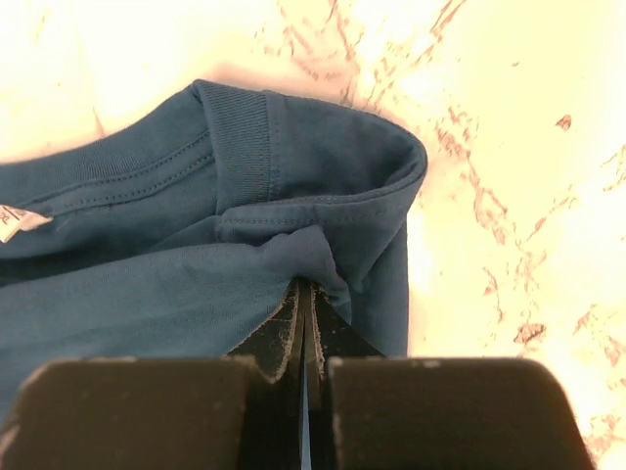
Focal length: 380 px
- the point at (525, 23) distance from viewpoint: 13cm.
- d(the point at (588, 193), the point at (270, 288)): 12cm.
- depth at the point at (193, 266): 13cm.
- proximity winner the point at (270, 288) vs the point at (553, 418): The point at (553, 418).
